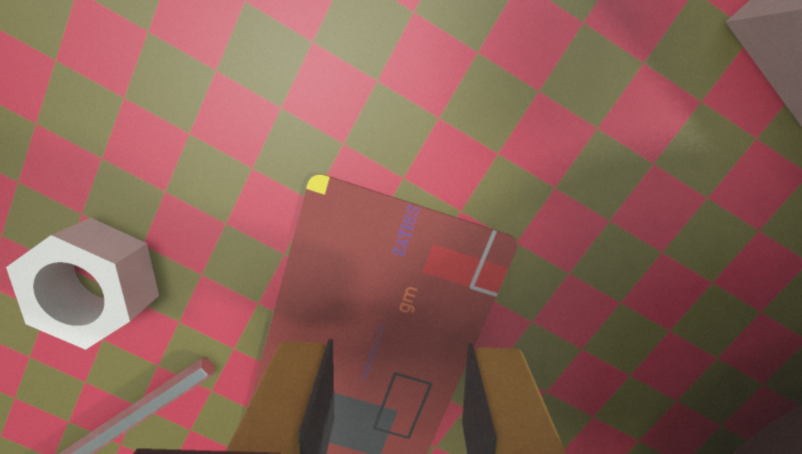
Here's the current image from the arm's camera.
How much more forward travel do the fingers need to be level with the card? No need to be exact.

22 millimetres or so.

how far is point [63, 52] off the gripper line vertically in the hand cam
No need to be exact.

A correction of 70 millimetres up.

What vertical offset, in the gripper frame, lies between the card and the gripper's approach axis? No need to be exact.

6 millimetres up in the wrist view.

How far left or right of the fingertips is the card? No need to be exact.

Close to 4 millimetres left.

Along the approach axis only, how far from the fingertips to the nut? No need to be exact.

Something like 18 millimetres.

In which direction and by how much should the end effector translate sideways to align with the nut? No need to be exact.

Close to 85 millimetres left.

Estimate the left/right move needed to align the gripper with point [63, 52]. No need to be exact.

For point [63, 52]: 76 millimetres left.

